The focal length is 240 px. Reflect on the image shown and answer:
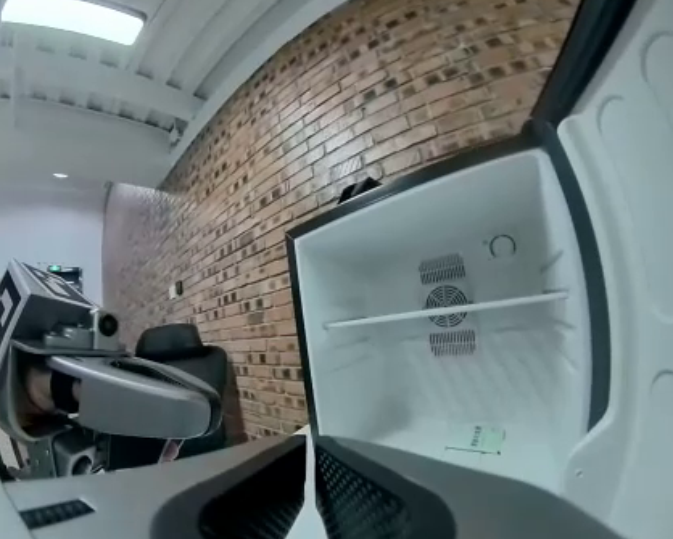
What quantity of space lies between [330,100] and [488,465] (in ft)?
3.616

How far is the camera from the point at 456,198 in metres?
0.317

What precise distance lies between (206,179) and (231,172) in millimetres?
276

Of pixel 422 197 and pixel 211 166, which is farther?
pixel 211 166

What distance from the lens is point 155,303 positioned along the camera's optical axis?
181.3 cm

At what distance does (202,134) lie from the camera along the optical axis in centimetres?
141.4

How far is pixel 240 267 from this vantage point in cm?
107.2

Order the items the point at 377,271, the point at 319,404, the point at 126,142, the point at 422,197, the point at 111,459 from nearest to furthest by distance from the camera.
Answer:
the point at 111,459
the point at 422,197
the point at 319,404
the point at 377,271
the point at 126,142

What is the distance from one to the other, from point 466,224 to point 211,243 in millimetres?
1230

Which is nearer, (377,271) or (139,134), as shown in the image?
(377,271)

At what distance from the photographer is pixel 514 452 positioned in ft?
0.893

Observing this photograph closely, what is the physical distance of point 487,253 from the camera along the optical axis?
0.421 meters

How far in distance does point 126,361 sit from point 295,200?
82.9 cm

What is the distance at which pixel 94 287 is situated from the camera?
142.72 inches

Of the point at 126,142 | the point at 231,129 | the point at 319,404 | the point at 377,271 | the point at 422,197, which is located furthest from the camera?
the point at 126,142

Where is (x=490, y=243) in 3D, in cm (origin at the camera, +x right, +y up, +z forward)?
(28.3, 5.4, 41.9)

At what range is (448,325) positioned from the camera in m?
0.445

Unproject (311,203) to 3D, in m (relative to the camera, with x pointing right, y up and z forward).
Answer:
(-0.085, 0.233, 0.852)

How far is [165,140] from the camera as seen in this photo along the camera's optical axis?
5.535ft

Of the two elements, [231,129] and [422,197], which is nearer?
[422,197]

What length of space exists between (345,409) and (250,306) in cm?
74.4

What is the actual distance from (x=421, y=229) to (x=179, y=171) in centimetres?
189.0

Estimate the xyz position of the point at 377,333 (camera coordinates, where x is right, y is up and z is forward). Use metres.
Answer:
(0.094, -0.143, 0.529)
